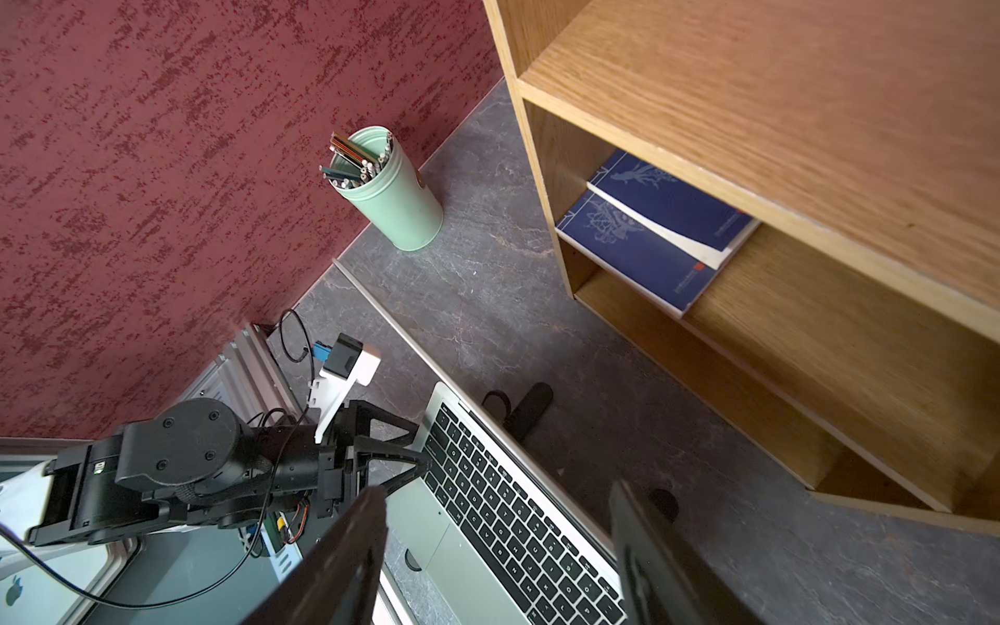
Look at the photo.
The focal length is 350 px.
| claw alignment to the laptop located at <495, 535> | left: 0.1 centimetres, down: 25.8 centimetres |
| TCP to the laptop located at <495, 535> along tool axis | 15.5 centimetres |
